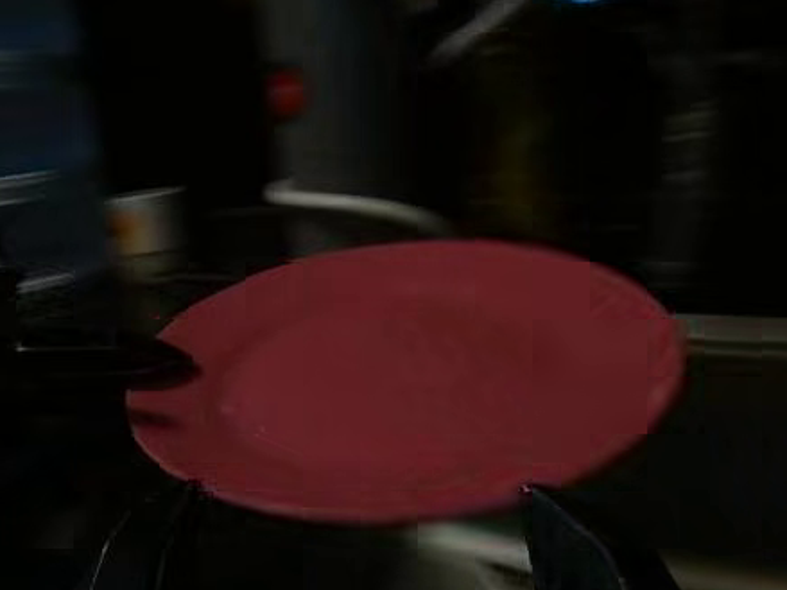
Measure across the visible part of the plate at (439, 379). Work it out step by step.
Real span ≈ 20.6 cm
Opposite edges: (126, 408), (685, 357)
Span in pixels = √((685 - 126)² + (408 - 357)²) = 561 px
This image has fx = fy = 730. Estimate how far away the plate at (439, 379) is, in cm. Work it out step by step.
Depth = focal length × real span / span in pixels = 730 × 20.6 / 561 = 26.8 cm
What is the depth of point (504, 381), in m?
0.283
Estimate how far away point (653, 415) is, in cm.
22.6
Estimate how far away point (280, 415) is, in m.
0.295
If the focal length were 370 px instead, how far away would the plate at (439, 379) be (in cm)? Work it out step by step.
Depth = focal length × real span / span in pixels = 370 × 20.6 / 561 = 13.6 cm
